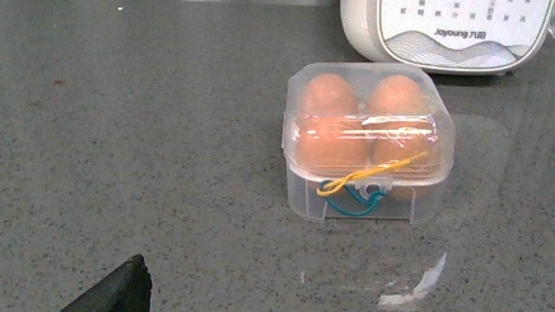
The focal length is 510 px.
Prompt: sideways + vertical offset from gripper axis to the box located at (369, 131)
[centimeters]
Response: right by 2.5 cm, down by 5.7 cm

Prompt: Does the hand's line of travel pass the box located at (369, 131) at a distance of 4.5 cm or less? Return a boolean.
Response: false

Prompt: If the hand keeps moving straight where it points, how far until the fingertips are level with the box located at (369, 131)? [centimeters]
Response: 18.3 cm

